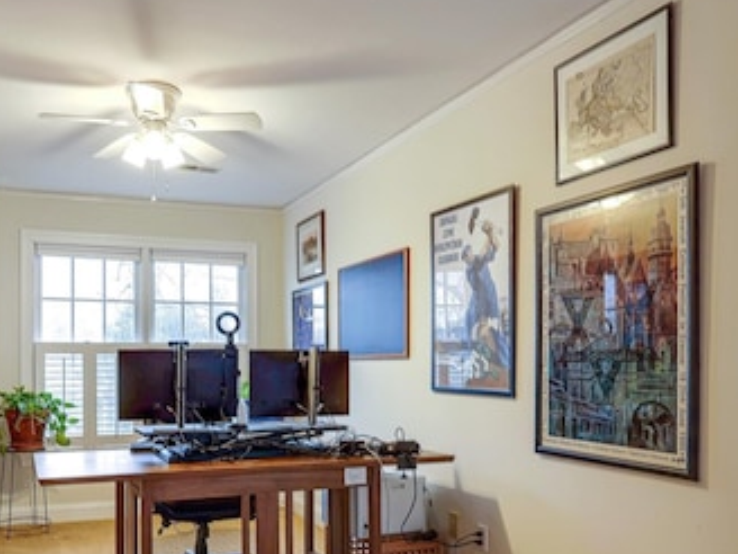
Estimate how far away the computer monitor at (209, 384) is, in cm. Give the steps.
Edges: (211, 347), (211, 422)
Physical span ≈ 34.7 cm
Span in the image = 422 - 347 = 75 px
Focal length ≈ 750 px
Depth = focal length × physical span / span in the image = 750 × 34.7 / 75 = 347.0 cm
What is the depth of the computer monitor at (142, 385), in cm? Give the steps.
Edges: (147, 347), (147, 423)
Physical span ≈ 34.6 cm
Span in the image = 423 - 347 = 76 px
Depth = focal length × physical span / span in the image = 750 × 34.6 / 76 = 341.4 cm
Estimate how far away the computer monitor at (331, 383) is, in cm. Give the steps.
Edges: (333, 350), (333, 416)
Physical span ≈ 32.2 cm
Span in the image = 416 - 350 = 66 px
Depth = focal length × physical span / span in the image = 750 × 32.2 / 66 = 365.9 cm
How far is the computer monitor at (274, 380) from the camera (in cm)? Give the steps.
Edges: (277, 349), (277, 418)
Physical span ≈ 32.9 cm
Span in the image = 418 - 349 = 69 px
Depth = focal length × physical span / span in the image = 750 × 32.9 / 69 = 357.6 cm
